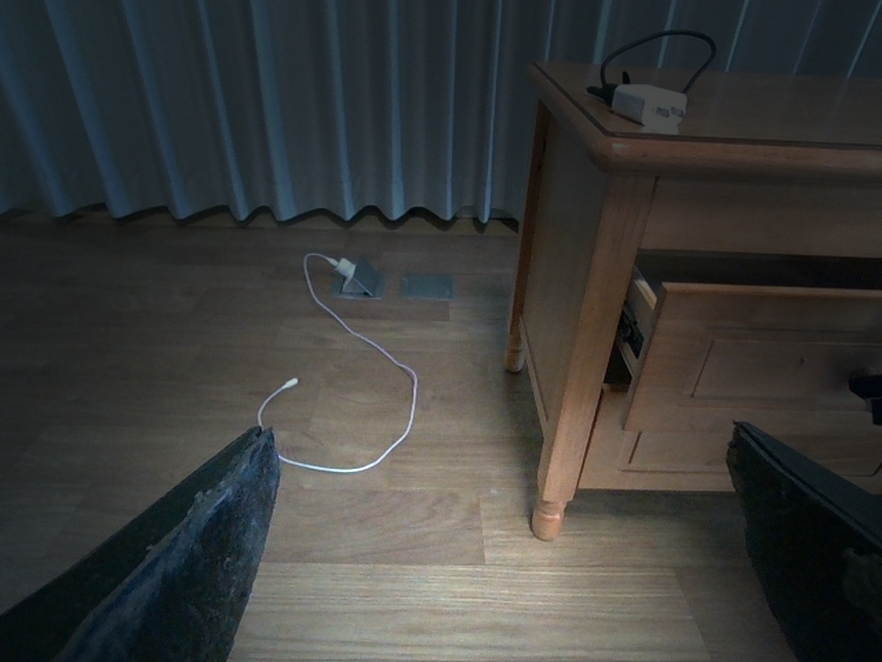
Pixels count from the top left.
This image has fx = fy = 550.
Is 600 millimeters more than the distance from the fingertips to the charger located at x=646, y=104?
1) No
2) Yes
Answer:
2)
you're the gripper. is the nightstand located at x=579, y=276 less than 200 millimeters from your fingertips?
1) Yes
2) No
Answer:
2)
